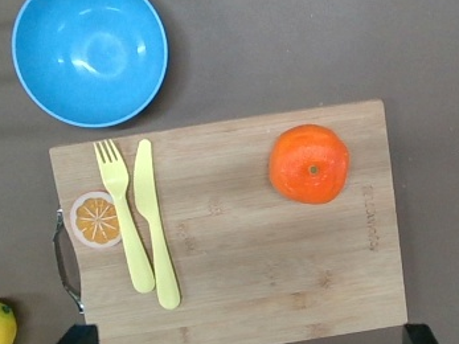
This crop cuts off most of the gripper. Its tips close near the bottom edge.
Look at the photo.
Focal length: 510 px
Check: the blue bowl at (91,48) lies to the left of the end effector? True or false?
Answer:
True.
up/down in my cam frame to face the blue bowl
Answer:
Up.
